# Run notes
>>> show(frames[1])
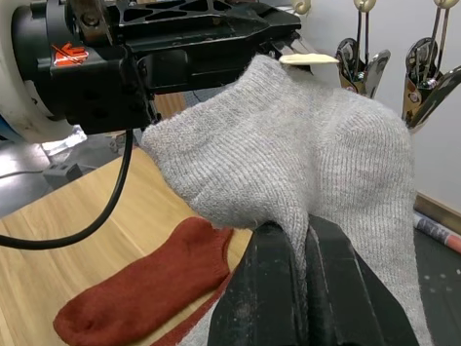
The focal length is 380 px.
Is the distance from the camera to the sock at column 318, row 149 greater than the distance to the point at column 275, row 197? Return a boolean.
true
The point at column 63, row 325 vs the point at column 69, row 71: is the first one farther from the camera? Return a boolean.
true
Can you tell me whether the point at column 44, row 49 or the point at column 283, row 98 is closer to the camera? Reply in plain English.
Pretty sure it's the point at column 283, row 98.
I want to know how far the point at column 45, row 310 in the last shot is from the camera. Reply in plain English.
Roughly 0.381 m.
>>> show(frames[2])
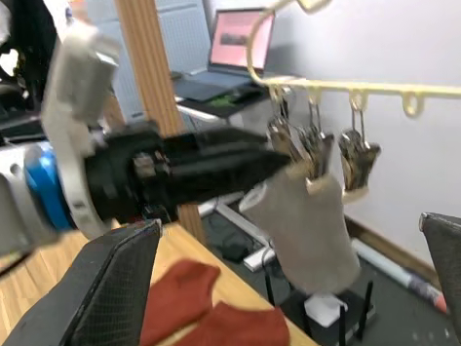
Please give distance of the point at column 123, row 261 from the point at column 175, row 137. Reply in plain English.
They're about 0.162 m apart.
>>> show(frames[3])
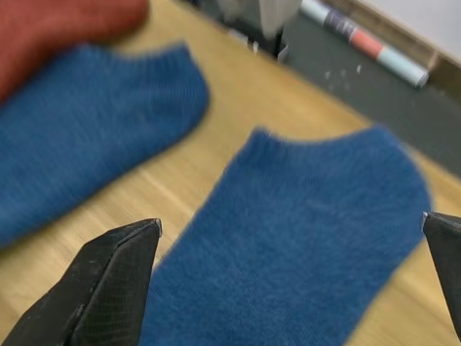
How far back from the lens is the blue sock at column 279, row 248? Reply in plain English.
The depth is 0.173 m.
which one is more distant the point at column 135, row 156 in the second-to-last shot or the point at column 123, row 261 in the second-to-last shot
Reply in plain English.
The point at column 135, row 156 in the second-to-last shot, it's more distant.
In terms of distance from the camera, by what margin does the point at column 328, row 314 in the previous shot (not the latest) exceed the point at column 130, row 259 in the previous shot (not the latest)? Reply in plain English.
I'd say 0.952 m.
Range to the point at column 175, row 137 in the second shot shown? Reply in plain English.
Roughly 0.237 m from the viewpoint.
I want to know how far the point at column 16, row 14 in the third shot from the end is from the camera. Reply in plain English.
The depth is 0.153 m.
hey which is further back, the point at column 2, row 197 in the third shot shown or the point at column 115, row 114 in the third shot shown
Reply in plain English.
the point at column 115, row 114 in the third shot shown
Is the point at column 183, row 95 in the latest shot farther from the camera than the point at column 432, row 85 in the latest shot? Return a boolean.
false
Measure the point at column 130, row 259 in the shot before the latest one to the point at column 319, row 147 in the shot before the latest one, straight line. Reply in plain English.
0.187 m
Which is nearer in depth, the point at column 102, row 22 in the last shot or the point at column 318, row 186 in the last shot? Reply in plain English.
The point at column 318, row 186 in the last shot is closer.
